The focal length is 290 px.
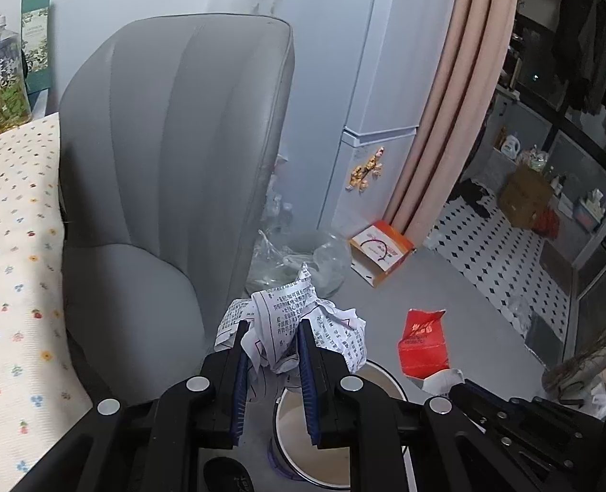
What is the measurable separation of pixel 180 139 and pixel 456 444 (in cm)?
46.3

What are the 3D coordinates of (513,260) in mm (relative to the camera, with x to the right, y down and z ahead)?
(1412, 80, 1593)

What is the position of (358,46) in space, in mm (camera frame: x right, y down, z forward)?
(164, -536, 651)

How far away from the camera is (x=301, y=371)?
0.312 feet

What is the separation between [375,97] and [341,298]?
72.3cm

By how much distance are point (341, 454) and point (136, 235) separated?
66.5 cm

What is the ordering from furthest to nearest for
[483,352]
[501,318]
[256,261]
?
[501,318], [483,352], [256,261]

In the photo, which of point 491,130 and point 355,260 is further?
point 491,130

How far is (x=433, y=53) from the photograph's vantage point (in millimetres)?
795

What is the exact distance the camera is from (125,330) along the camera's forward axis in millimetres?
412

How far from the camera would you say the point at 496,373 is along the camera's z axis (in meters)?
0.969

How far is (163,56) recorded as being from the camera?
0.369 metres

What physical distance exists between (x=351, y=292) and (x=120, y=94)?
1009 millimetres

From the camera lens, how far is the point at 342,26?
0.644 metres

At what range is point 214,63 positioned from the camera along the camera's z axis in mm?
336

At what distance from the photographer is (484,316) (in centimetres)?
118.9

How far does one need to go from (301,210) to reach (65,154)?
825 millimetres

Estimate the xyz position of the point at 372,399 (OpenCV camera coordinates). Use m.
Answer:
(0.020, 0.042, 0.071)

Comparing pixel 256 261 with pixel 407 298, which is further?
pixel 407 298

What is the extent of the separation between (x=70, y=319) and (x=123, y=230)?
0.714ft

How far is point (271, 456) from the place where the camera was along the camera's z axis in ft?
2.159

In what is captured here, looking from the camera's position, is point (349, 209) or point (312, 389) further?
point (349, 209)

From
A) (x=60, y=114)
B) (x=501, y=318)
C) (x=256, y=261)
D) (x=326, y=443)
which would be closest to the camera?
(x=326, y=443)
